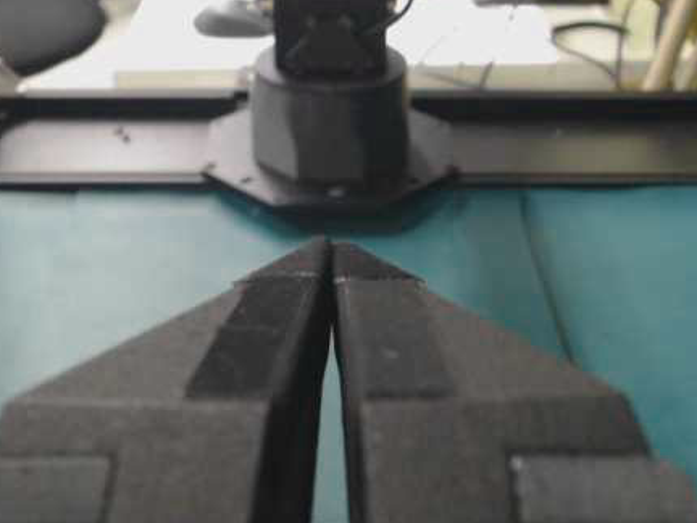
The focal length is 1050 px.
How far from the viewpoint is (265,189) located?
758 mm

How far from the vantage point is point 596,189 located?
0.82 metres

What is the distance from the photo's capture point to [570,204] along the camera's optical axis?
0.80m

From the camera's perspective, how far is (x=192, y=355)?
0.10m

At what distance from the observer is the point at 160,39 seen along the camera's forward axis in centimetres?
119.6

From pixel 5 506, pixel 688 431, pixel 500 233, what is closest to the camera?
pixel 5 506

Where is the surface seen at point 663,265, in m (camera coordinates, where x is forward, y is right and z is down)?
(0.721, 0.216, 0.003)

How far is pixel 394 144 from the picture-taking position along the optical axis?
2.509 feet

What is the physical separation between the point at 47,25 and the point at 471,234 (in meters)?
1.02

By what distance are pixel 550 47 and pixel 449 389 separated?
1.21 metres

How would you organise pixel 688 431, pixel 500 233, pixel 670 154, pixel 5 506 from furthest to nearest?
pixel 670 154 > pixel 500 233 > pixel 688 431 > pixel 5 506

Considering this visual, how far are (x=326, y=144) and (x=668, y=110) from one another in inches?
14.30

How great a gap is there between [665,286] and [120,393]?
0.65 m

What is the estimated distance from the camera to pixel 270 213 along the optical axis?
77.6 cm

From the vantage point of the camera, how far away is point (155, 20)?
4.097ft

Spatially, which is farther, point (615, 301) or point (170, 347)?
point (615, 301)

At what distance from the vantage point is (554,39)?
4.235 feet

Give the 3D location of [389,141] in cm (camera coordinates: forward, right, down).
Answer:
(75.7, 3.0, -8.7)

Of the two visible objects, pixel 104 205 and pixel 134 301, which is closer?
pixel 134 301

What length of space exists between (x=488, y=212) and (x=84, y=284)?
29.6 centimetres

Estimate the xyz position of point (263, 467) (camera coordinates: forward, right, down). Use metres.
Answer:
(0.091, -0.007, 0.018)

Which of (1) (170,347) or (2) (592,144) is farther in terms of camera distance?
(2) (592,144)

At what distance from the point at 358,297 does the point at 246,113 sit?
2.496ft
